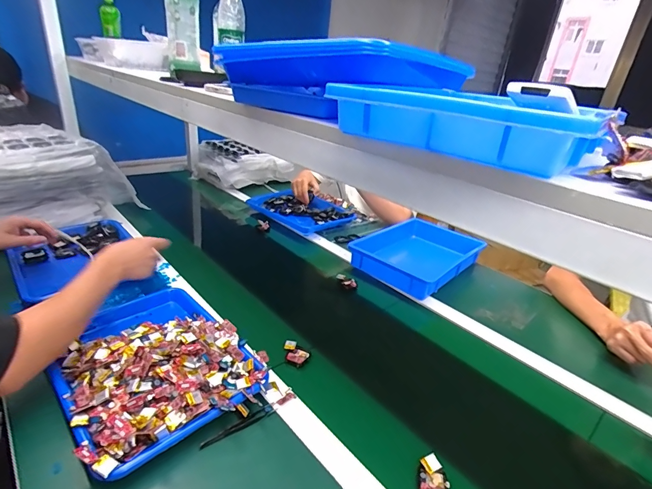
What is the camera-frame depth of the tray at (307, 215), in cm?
124.2
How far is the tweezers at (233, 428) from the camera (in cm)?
52.6
